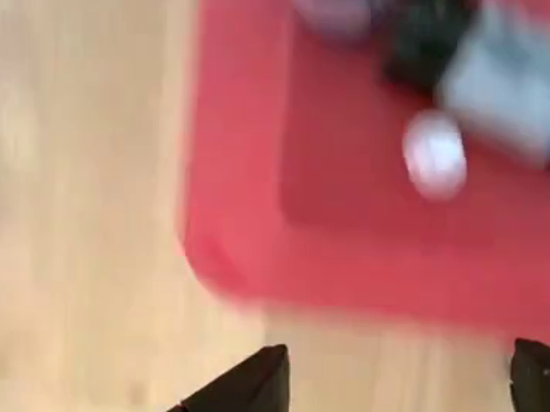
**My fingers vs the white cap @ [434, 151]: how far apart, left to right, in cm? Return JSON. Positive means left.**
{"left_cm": -1.6}

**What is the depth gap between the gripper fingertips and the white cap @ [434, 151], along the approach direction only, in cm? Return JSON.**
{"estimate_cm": 6.0}

